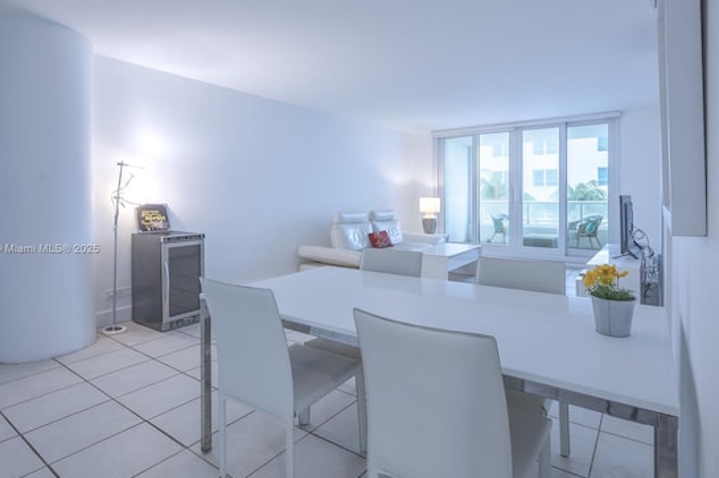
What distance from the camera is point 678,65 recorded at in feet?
2.57

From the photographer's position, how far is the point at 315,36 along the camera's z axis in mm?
3249

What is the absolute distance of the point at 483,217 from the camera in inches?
298

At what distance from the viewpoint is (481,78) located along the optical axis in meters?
4.44

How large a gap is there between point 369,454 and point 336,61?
3.42m

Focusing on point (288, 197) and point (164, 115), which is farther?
point (288, 197)

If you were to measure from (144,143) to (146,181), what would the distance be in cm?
36

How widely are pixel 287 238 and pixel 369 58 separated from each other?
255 cm

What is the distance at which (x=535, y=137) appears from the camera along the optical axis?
697cm

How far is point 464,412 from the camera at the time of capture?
1.03m

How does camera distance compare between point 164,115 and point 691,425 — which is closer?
point 691,425

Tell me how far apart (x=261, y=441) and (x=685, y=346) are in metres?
1.74

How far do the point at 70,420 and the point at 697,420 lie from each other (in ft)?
8.69

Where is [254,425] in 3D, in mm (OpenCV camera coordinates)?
(-541, 962, 2127)

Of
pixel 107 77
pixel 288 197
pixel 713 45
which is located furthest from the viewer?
pixel 288 197

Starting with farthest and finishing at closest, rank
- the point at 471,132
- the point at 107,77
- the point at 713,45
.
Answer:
1. the point at 471,132
2. the point at 107,77
3. the point at 713,45

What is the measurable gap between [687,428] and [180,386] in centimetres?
250

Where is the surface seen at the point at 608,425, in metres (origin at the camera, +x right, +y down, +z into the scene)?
(1.26, 0.95, 2.13)

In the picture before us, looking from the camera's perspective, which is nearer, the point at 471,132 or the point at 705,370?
the point at 705,370

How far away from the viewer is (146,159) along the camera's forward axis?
13.0ft

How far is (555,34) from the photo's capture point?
131 inches

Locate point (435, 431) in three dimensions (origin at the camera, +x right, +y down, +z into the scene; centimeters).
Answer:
(20, 50, 109)

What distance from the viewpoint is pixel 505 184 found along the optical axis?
24.0 ft
